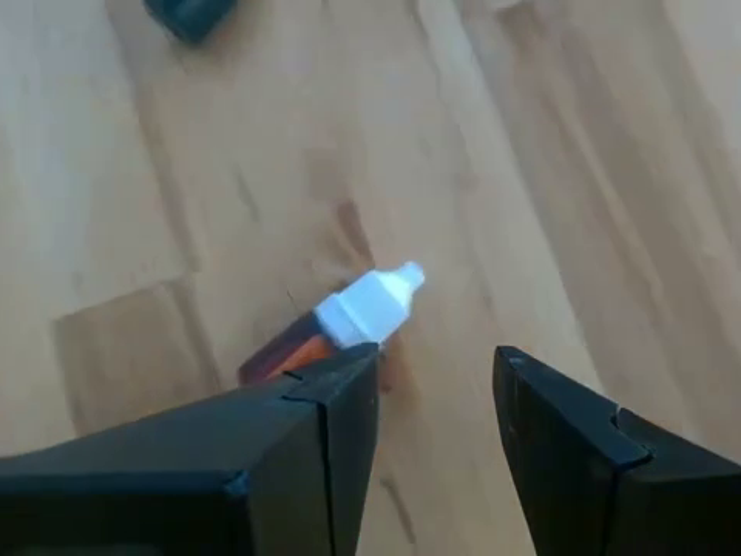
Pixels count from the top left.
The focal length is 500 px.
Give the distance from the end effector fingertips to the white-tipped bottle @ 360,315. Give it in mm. About 22 millimeters
